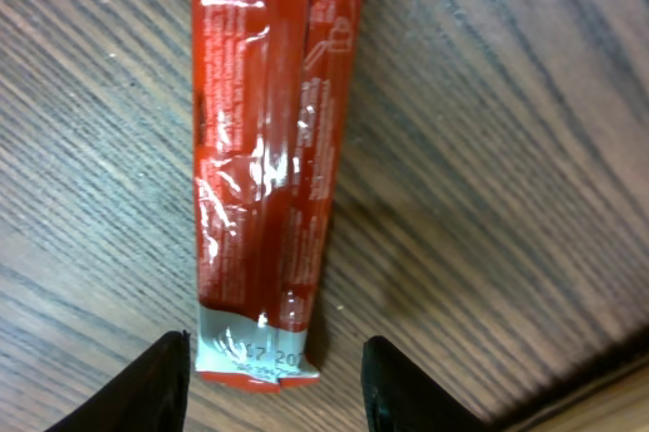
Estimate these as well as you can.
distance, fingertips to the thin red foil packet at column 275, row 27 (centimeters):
7.0
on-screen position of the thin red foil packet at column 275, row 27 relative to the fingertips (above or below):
above
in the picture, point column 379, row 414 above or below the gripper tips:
below
